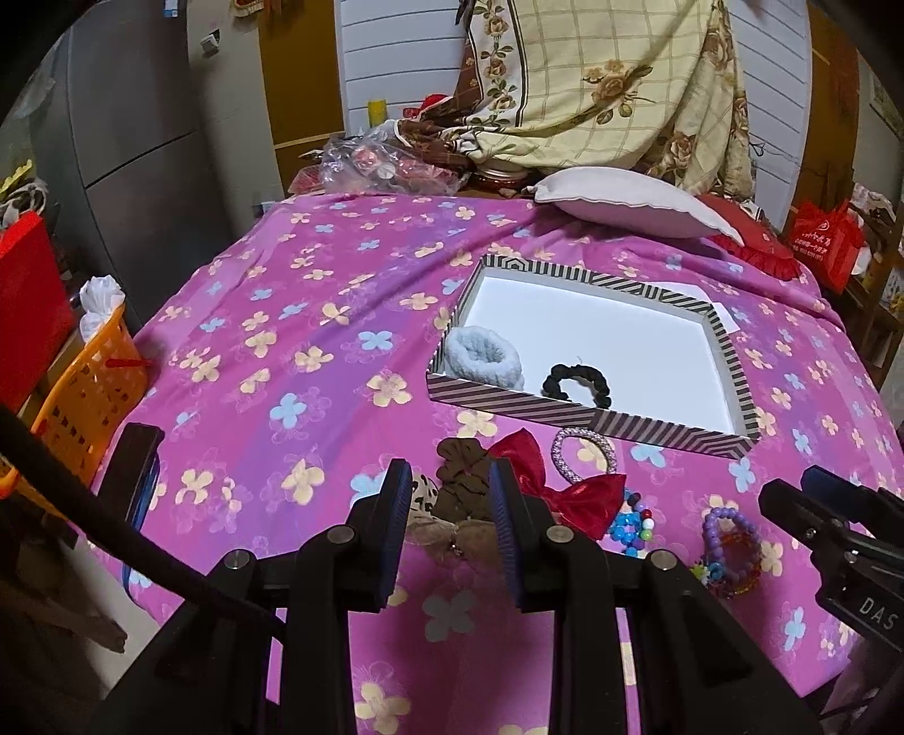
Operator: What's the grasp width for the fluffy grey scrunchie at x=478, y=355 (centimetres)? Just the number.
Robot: 7
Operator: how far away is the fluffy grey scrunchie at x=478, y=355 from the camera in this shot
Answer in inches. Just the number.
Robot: 12
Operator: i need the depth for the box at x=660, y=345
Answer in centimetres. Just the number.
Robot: 37
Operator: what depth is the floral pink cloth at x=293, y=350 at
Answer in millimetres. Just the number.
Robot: 366
